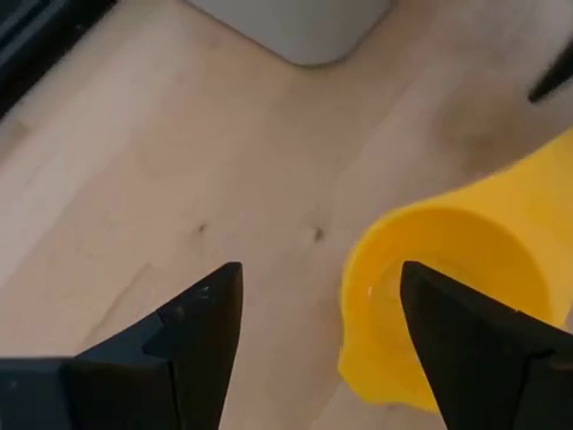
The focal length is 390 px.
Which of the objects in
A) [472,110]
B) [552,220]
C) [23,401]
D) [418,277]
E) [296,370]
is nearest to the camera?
[23,401]

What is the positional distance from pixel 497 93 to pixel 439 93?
25 millimetres

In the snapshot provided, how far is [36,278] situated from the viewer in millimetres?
167

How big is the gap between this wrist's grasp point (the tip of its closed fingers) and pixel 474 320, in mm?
45

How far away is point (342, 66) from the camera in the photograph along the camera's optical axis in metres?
0.185

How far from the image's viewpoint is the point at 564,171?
0.131 meters

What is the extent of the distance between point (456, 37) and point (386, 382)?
0.528 ft

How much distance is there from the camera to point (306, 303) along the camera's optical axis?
0.153 metres

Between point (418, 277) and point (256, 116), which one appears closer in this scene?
point (418, 277)

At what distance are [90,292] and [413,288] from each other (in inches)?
5.23

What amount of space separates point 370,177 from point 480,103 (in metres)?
0.061

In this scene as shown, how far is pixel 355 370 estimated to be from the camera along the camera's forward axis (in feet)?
0.373

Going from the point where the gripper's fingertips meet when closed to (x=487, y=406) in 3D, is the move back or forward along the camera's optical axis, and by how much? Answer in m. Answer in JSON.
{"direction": "back", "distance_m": 0.041}

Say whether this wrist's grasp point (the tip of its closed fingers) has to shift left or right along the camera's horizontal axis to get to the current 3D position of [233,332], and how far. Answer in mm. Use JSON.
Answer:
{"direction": "left", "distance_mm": 23}

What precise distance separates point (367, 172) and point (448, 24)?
0.088 m

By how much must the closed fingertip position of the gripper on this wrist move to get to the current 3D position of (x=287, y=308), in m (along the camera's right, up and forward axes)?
(-0.010, -0.017, 0.043)

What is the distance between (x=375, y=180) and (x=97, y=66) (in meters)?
0.153

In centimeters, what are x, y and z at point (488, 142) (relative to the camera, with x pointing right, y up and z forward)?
(8.7, 3.1, 16.6)

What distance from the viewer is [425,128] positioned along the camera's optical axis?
0.171 metres

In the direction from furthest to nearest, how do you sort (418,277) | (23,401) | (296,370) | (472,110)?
(472,110)
(296,370)
(418,277)
(23,401)

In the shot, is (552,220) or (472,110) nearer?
(552,220)

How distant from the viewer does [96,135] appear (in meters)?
0.186

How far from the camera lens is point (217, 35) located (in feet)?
0.649

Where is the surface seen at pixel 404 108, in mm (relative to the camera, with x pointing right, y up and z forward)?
(53, 48, 175)

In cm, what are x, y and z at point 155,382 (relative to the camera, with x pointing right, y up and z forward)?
(-1.8, -2.4, 5.4)

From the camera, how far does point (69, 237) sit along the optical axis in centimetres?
17.1

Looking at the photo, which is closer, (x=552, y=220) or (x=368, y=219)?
(x=552, y=220)
